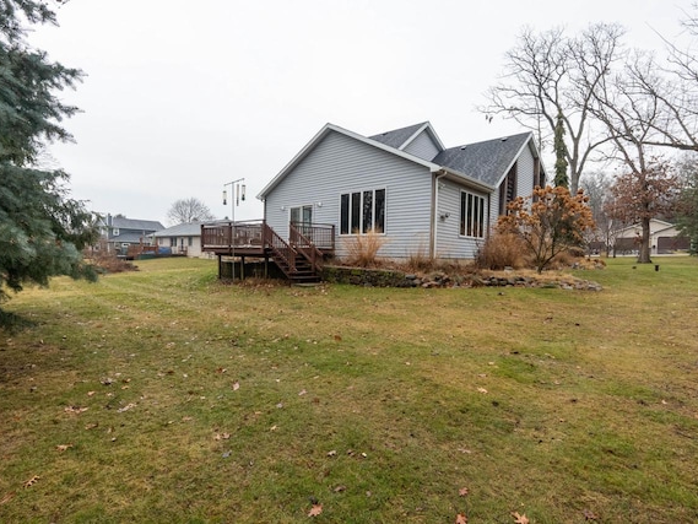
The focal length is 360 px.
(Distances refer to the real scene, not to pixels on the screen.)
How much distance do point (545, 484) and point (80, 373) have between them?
4.98 m

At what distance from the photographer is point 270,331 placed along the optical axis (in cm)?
628

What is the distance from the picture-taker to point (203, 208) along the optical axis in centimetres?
6611

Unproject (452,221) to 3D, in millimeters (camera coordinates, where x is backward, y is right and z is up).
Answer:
(-13266, 3721, 1477)

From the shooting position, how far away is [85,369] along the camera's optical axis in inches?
176

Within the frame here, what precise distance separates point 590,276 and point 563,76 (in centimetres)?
1689

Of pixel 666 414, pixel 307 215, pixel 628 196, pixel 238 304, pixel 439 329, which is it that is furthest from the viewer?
pixel 628 196

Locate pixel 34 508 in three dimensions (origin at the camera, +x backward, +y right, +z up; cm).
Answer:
(-210, -188, -147)

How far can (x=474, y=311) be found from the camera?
8039 mm

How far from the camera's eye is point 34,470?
96.2 inches

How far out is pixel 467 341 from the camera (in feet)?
18.8

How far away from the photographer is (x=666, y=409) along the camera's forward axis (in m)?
3.54

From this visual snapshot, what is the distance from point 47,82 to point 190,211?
65.7 metres

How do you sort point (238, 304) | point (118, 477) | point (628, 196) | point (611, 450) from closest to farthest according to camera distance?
point (118, 477) → point (611, 450) → point (238, 304) → point (628, 196)

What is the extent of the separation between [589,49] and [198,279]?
25.1 metres

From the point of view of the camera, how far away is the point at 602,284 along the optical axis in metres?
12.4

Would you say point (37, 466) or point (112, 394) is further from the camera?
point (112, 394)

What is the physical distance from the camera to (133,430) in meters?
3.01

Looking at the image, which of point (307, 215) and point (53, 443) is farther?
point (307, 215)

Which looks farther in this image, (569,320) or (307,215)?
(307,215)

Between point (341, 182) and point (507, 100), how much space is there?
17937 mm

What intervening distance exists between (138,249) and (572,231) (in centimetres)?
3860

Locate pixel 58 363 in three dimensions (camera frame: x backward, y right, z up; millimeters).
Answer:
(-4684, -3878, -1354)
